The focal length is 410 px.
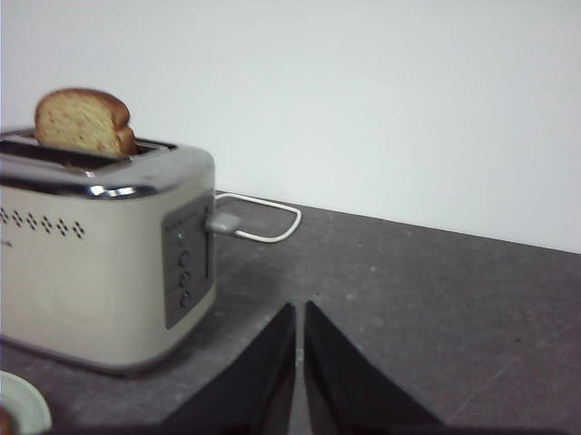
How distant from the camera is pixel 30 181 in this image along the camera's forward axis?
0.962ft

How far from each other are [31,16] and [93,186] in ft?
2.318

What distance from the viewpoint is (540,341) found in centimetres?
45.9

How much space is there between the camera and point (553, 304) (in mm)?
532

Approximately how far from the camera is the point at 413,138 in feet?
2.261

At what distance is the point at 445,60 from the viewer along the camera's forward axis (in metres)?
0.635

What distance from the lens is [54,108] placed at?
389mm

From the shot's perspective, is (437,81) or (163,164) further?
(437,81)

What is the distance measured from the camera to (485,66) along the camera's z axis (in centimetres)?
62.5

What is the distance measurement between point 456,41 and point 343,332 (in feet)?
1.543

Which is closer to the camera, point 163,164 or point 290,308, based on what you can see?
point 290,308

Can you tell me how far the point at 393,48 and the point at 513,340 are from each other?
454 mm

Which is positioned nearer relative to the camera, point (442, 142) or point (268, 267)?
point (268, 267)

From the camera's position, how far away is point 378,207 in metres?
0.752

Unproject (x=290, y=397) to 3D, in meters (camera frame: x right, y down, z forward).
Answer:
(-0.002, 0.048, 0.108)

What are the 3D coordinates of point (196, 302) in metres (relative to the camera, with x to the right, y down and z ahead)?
(-0.096, 0.082, 0.390)

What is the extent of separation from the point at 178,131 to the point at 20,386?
1.842 feet

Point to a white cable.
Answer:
[266,239]
